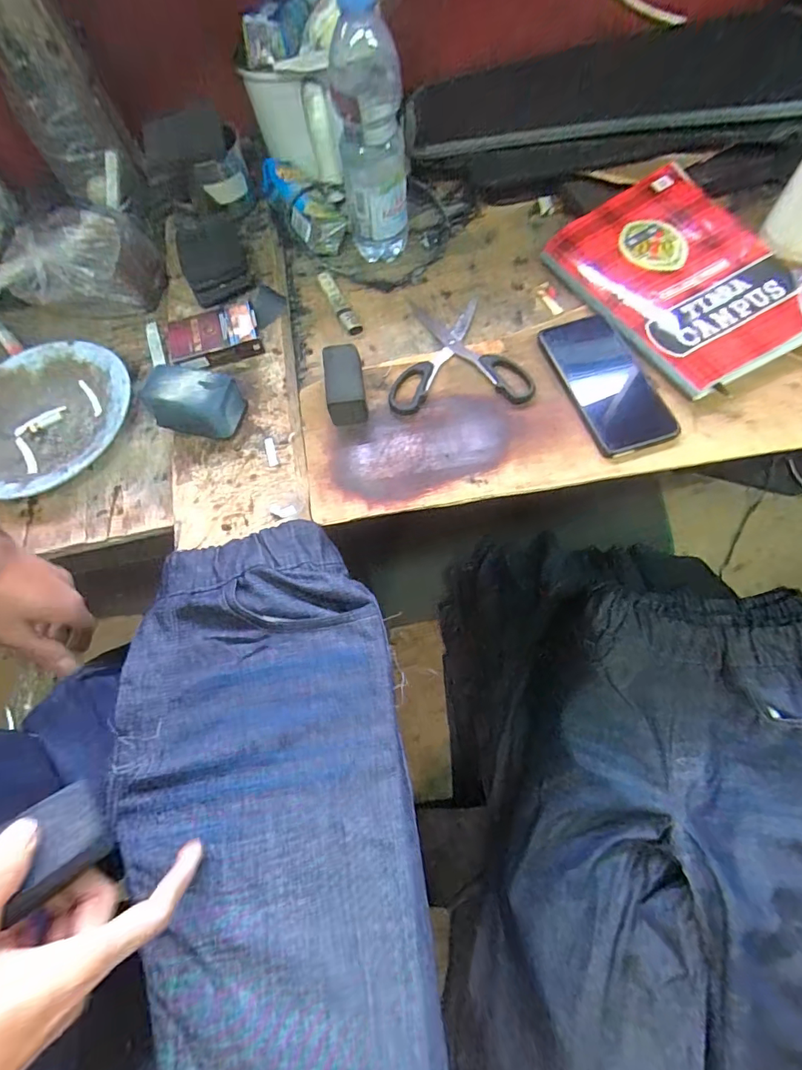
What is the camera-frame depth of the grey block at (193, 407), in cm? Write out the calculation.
Opposite edges: (140, 391), (246, 410)
True size parallel to the image plane: about 10.6 cm
Size in the image = sqrt((246 - 140)^2 + (410 - 391)^2) = 108 px
Focal length: about 490 px
Distance = focal length * true size / size in the image = 490 * 10.6 / 108 = 48.1 cm
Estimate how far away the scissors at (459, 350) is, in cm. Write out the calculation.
Opposite edges: (388, 395), (535, 394)
True size parallel to the image plane: about 16.0 cm
Size in the image = sqrt((535 - 388)^2 + (395 - 394)^2) = 147 px
Distance = focal length * true size / size in the image = 490 * 16.0 / 147 = 53.3 cm
